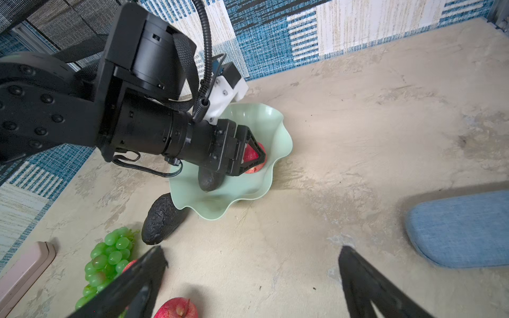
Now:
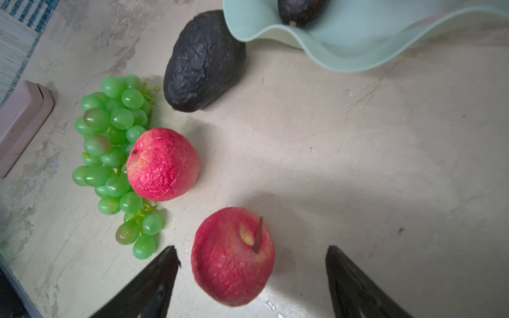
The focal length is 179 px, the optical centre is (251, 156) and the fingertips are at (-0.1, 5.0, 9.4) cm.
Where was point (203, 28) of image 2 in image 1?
[162, 204]
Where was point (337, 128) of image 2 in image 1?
[232, 237]
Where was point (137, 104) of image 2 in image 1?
[125, 245]
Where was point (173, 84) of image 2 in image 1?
[147, 231]
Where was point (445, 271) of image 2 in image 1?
[278, 304]
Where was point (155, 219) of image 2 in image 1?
out of view
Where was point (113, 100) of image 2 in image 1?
[110, 246]
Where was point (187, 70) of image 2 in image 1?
[154, 223]
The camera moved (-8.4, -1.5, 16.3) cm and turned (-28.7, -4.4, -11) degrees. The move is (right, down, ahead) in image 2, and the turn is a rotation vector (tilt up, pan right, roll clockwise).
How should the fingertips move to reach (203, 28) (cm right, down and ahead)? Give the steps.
Same point in image 1: (162, 204)
Lens distortion: small, but non-square pixels can throw off triangulation
Estimated depth ~ 13.7 cm
Right of the camera ~ -3.7 cm
Down from the camera ~ -9.2 cm
From the fingertips = (right, down, depth) - fingertips = (-3.7, -9.2, 13.7) - (-0.1, 5.0, 9.4) = (-3.6, -14.2, 4.3) cm
Between the fingers? no
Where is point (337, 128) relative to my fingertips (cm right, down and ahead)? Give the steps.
Same point in image 1: (232, 237)
Lens distortion: small
With the camera's turn undone = (232, 237) rotated by (28.7, 4.4, 11) degrees = (242, 139)
Disparity in x = 242 - 337 = -95 px
Pixels from centre = 242 - 251 = -9 px
Depth = (focal length * move right - pixels from centre * move ahead) / disparity = (179 * (-8.4) - (-9) * 16.3) / (-95) = (-1503.6 - (-146.7)) / (-95) = -1356.9 / (-95) = 14.3 cm
Right of the camera = (x - centre x) * depth / focal length = (337 - 251) * 14.3 / 179 = 6.9 cm
Down from the camera = (y - centre y) * depth / focal length = (128 - 156) * 14.3 / 179 = -2.2 cm
From the fingertips = (right, down, depth) - fingertips = (6.9, -2.2, 14.3) - (-0.1, 5.0, 9.4) = (7.0, -7.2, 4.9) cm
Between the fingers? no
